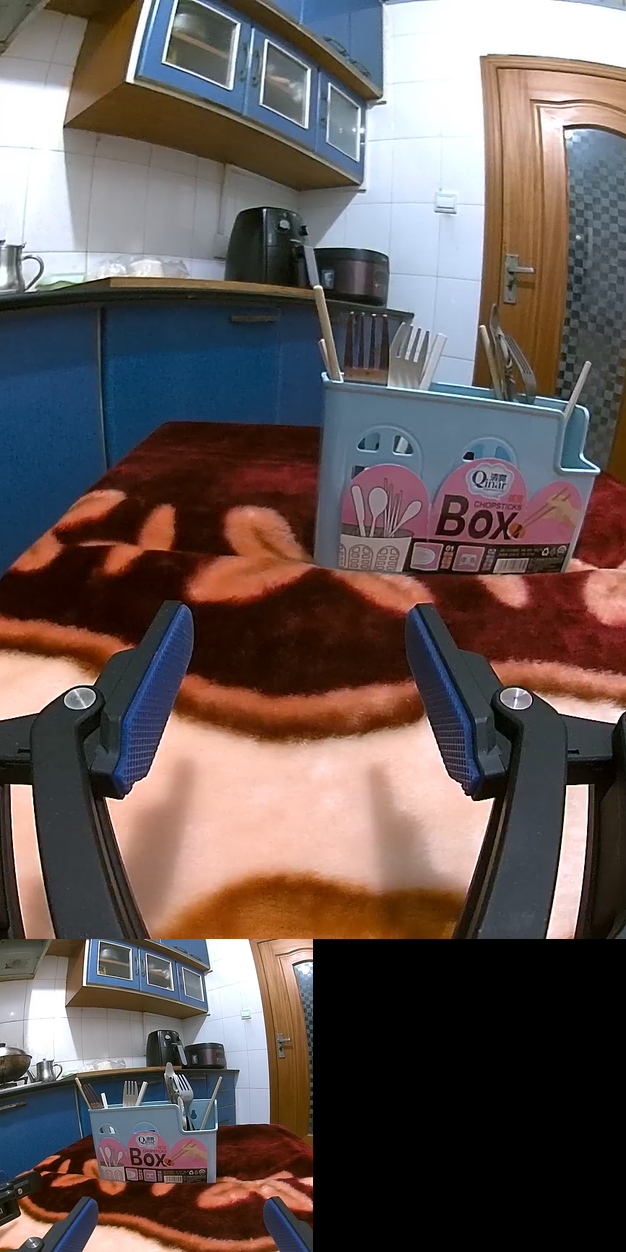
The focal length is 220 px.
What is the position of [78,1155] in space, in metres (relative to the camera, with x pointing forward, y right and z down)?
(0.445, -0.179, 0.126)

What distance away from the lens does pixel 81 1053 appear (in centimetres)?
131.9

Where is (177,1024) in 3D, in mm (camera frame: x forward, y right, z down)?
(1887, 180, -653)

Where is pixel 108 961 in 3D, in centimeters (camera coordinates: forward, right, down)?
(109.3, -30.7, -82.6)

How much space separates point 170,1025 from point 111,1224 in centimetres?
180.3

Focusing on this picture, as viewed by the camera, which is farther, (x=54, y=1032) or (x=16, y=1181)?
(x=54, y=1032)

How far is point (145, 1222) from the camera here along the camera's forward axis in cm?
18.9

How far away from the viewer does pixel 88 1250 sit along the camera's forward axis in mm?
152

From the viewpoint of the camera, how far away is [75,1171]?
37.9cm

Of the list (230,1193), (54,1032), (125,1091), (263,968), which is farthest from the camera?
(263,968)

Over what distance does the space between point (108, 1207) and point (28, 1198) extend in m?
0.14

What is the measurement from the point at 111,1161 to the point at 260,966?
174.0 centimetres

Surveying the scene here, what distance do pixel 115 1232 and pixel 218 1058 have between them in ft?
4.92

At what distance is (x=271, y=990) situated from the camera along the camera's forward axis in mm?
1289

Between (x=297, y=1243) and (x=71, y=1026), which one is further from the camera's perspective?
(x=71, y=1026)

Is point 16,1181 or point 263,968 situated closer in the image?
point 16,1181

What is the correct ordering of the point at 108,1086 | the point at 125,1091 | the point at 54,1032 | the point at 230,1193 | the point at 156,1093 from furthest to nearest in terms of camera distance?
the point at 54,1032
the point at 156,1093
the point at 108,1086
the point at 125,1091
the point at 230,1193

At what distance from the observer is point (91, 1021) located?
53.60 inches

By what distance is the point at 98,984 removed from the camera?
105.8 centimetres

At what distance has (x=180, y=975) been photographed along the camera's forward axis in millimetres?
1479

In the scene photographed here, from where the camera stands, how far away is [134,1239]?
165 millimetres

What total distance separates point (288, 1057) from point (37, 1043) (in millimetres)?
1618

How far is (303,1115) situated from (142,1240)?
4.826 feet
